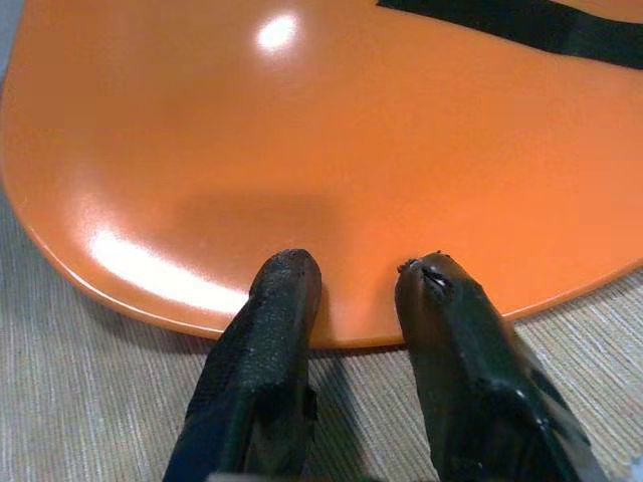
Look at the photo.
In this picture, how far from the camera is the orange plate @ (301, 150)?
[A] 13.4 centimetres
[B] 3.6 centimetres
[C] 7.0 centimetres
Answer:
[A] 13.4 centimetres
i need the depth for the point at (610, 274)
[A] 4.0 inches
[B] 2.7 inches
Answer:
[A] 4.0 inches
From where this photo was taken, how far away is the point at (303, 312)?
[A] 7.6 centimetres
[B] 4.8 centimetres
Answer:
[A] 7.6 centimetres
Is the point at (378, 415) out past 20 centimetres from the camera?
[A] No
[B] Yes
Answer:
[A] No
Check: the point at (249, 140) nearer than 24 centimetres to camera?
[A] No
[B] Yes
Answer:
[B] Yes
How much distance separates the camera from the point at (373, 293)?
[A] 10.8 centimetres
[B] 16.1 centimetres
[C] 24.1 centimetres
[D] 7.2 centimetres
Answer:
[A] 10.8 centimetres
